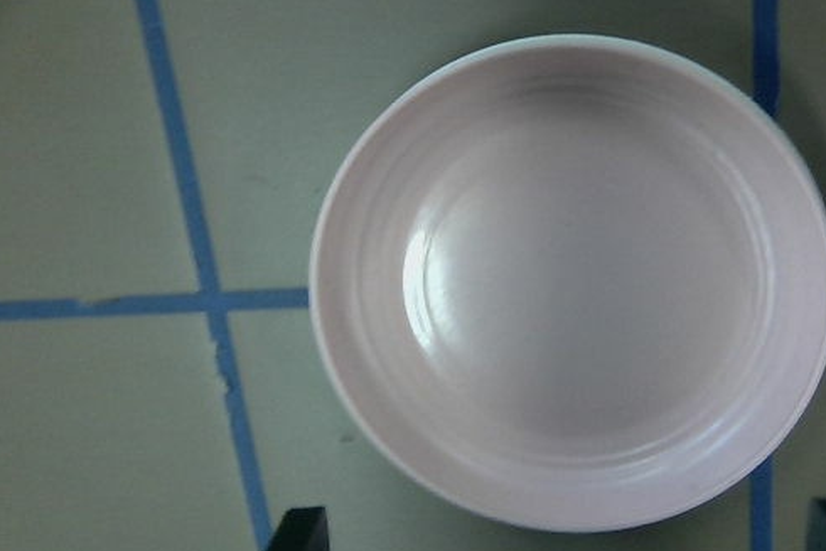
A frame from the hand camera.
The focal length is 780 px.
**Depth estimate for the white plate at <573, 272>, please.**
0.329 meters.

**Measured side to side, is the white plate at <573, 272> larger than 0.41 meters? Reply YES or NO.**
NO.

